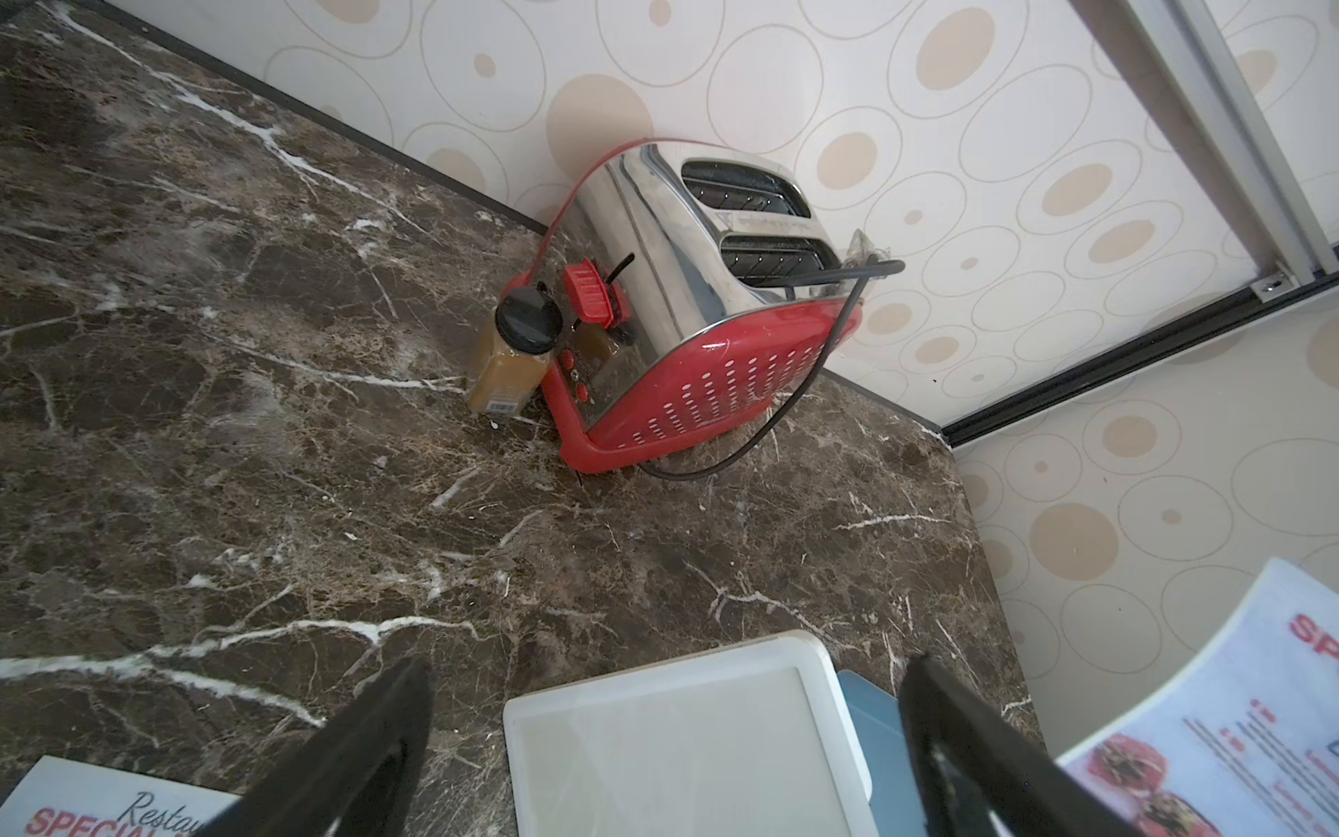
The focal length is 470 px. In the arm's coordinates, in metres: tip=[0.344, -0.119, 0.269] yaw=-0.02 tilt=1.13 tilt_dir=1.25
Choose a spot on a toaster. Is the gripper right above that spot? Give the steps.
Toaster: pixel (685, 242)
Going straight down, the gripper lands at: (428, 719)
Offset right in the image ≈ 0.059 m
Offset up in the image ≈ 0.241 m
Image right, in the arm's axes = (cos(yaw), sin(yaw)) = (cos(-0.02), sin(-0.02)) = (1.000, -0.020)
Image up, in the arm's axes = (-sin(yaw), cos(yaw)) = (0.020, 1.000)
Move = offset right * image right + offset up * image up = 0.059 * (1.000, -0.020) + 0.241 * (0.020, 1.000) = (0.064, 0.240) m
Goal = tip + move = (0.344, -0.119) + (0.064, 0.240) = (0.408, 0.121) m
Length of the move = sqrt(0.064^2 + 0.240^2) = 0.248 m
Lined up (within 0.02 m)? 0.248 >= 0.02, so no
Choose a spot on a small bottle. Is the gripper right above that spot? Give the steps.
Small bottle: pixel (518, 338)
Going straight down, the gripper lands at: (428, 719)
Offset right in the image ≈ -0.014 m (measured in the arm's xy plane; from this camera angle, the point appears right of the landing spot)
Offset up in the image ≈ 0.197 m
Image right, in the arm's axes = (cos(yaw), sin(yaw)) = (cos(-0.02), sin(-0.02)) = (1.000, -0.020)
Image up, in the arm's axes = (-sin(yaw), cos(yaw)) = (0.020, 1.000)
Move = offset right * image right + offset up * image up = -0.014 * (1.000, -0.020) + 0.197 * (0.020, 1.000) = (-0.010, 0.197) m
Goal = tip + move = (0.344, -0.119) + (-0.010, 0.197) = (0.334, 0.078) m
Length of the move = sqrt((-0.010)^2 + 0.197^2) = 0.197 m
Lined up (within 0.02 m)? 0.197 >= 0.02, so no
